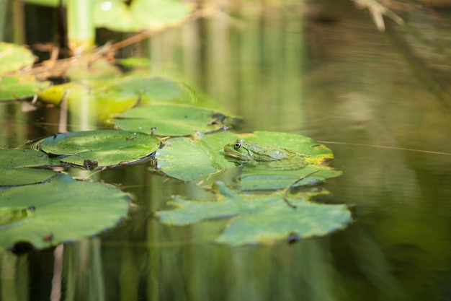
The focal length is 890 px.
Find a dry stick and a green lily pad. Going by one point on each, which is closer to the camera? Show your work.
Dry stick: at (104, 49), depth ≈ 124.4 cm
Green lily pad: at (259, 216), depth ≈ 71.1 cm
Comparison: 71.1 < 124.4
Closer to the camera: green lily pad
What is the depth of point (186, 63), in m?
1.198
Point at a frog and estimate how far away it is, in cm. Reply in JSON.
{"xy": [264, 156], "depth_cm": 83.2}
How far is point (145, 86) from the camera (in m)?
1.042
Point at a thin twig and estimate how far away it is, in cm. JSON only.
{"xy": [292, 187], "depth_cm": 76.9}
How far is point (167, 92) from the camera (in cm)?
102.7
